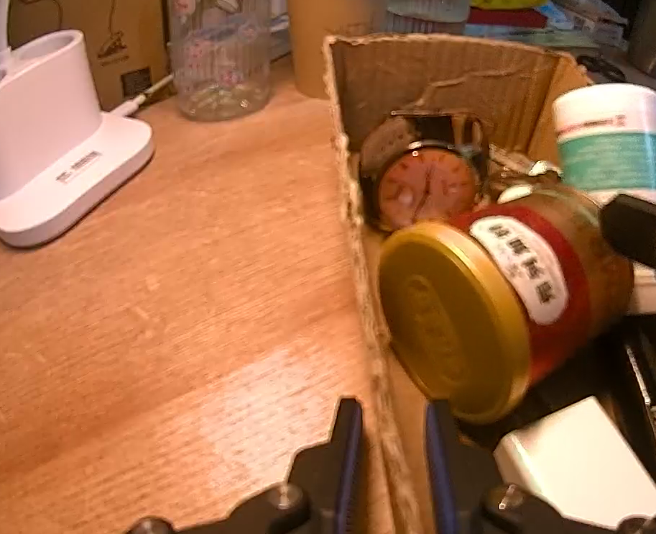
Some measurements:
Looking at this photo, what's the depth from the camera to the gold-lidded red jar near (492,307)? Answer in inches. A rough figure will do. The image puts the gold-lidded red jar near (492,307) at a depth of 4 inches.
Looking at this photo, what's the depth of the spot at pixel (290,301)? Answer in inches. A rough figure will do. The image puts the spot at pixel (290,301) at a depth of 6 inches.
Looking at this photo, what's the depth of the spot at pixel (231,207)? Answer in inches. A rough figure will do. The image puts the spot at pixel (231,207) at a depth of 8 inches.
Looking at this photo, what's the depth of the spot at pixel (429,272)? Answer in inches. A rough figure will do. The image puts the spot at pixel (429,272) at a depth of 4 inches.
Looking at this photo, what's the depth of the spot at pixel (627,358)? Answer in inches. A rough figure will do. The image puts the spot at pixel (627,358) at a depth of 5 inches.
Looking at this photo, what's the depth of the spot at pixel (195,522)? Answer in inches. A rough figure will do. The image puts the spot at pixel (195,522) at a depth of 4 inches.
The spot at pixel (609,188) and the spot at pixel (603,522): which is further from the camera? Looking at the spot at pixel (609,188) and the spot at pixel (603,522), the one further back is the spot at pixel (609,188).
